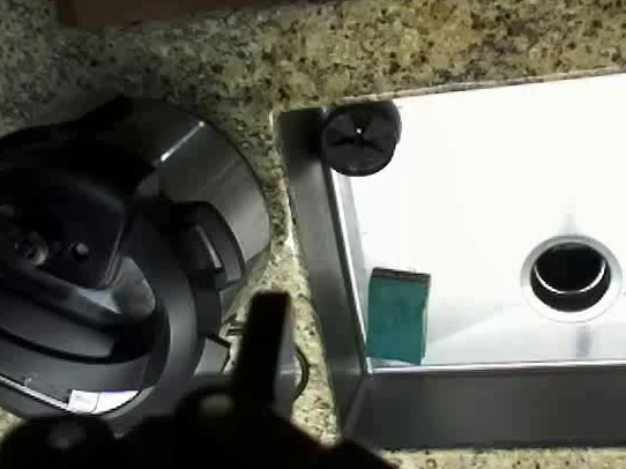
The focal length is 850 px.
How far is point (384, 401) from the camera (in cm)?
101.8
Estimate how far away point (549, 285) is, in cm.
98.8
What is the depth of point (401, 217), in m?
0.994
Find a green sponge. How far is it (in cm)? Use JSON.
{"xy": [396, 289], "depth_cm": 101.3}
